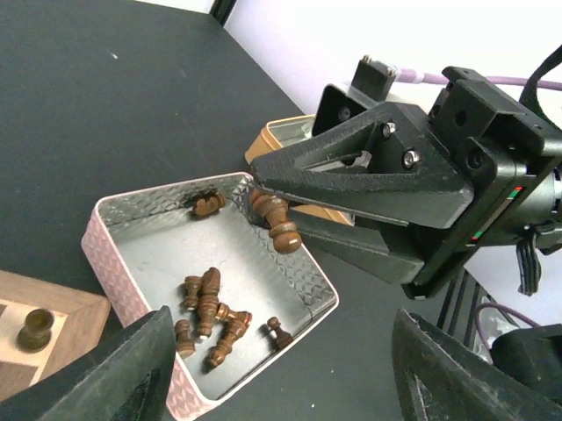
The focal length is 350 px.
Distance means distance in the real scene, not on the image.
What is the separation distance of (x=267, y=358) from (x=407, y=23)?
22.21 inches

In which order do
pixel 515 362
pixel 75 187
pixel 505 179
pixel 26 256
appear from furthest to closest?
pixel 515 362 > pixel 75 187 > pixel 26 256 > pixel 505 179

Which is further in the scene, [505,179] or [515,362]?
[515,362]

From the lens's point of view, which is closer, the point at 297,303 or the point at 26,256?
the point at 26,256

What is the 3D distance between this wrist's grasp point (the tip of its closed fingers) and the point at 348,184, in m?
0.060

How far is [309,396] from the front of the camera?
312mm

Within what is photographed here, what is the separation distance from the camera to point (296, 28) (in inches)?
26.53

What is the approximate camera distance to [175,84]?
0.487m

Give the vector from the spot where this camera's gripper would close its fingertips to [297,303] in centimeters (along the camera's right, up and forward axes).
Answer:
(1.5, -6.4, 27.0)

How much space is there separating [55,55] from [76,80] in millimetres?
40

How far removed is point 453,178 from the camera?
0.411 ft

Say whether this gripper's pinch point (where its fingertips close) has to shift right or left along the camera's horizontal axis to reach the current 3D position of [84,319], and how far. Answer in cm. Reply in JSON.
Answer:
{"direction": "left", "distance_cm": 13.1}

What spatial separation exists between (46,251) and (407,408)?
27.4 cm

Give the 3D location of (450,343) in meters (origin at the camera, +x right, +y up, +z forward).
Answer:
(0.035, -0.027, 0.072)

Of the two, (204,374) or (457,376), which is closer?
(457,376)

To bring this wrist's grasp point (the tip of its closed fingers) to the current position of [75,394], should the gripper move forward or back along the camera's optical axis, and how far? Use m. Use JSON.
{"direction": "back", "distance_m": 0.042}

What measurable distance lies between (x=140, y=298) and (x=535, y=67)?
0.605 meters

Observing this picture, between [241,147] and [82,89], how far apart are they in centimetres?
20.2

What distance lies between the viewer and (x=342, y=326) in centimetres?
38.8

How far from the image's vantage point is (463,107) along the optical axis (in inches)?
5.48

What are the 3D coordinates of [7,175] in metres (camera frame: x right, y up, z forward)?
(-0.223, 0.030, 0.277)

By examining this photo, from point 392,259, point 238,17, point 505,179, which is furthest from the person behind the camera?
point 238,17

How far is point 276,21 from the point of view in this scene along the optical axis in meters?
0.692

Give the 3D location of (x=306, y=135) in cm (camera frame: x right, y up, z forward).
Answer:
(4.2, 13.3, 59.4)

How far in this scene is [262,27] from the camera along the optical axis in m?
0.712

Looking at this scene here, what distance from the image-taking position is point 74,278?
259mm

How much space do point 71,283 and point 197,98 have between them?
32.5 cm
